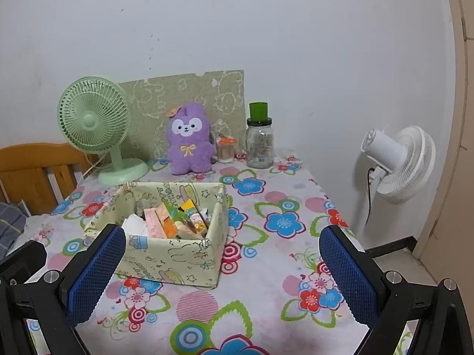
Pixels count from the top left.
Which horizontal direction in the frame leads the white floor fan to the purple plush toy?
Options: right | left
left

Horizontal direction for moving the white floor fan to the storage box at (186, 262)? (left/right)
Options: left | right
left

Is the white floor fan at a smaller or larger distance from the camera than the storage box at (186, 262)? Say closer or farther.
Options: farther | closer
farther

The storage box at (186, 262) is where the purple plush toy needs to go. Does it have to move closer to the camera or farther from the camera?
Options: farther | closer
closer

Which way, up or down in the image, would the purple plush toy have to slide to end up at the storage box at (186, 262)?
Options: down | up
down

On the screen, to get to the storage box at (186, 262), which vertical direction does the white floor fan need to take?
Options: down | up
down

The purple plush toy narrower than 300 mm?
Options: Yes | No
Yes

